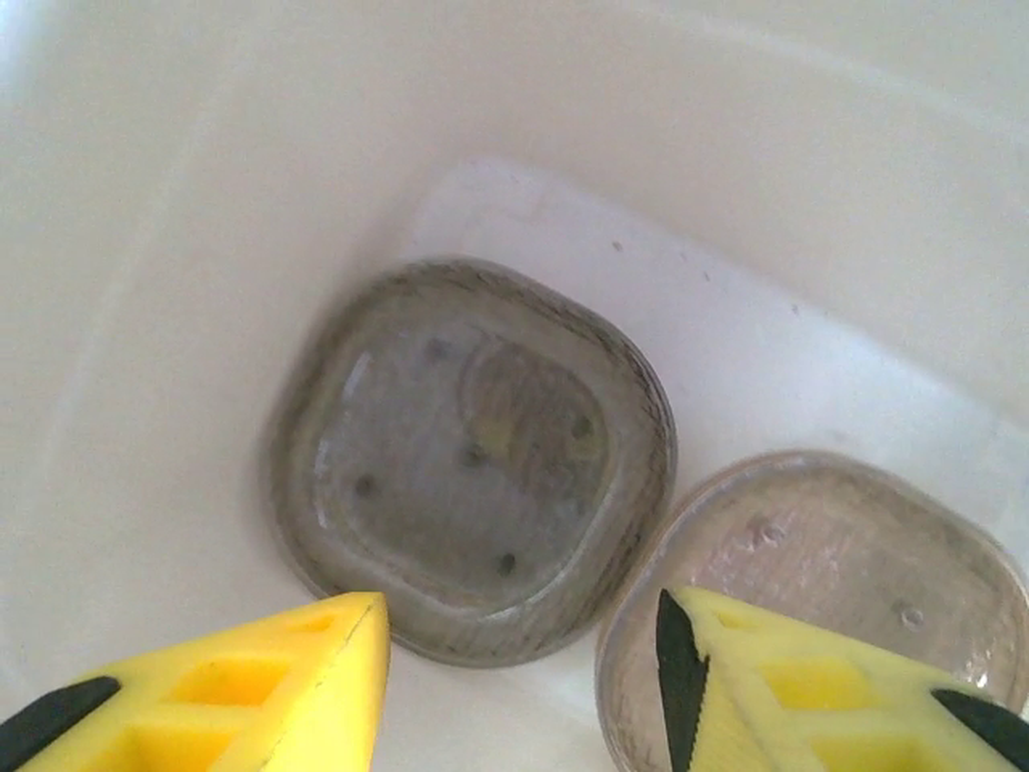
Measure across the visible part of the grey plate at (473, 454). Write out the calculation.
Physical span ≈ 15.9 cm
Edges: (305, 359), (629, 560)
Apparent span = √((629 − 305)² + (560 − 359)²) = 381 px
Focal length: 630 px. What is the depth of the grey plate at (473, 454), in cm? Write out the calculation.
Distance from the camera = focal length × physical span ÷ apparent span = 630 × 15.9 ÷ 381 = 26.3 cm
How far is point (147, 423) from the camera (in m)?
0.279
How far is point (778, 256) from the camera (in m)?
0.248
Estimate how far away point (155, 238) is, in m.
0.275
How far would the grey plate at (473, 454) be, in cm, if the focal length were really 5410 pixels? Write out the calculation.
Distance from the camera = focal length × physical span ÷ apparent span = 5410 × 15.9 ÷ 381 = 225.8 cm
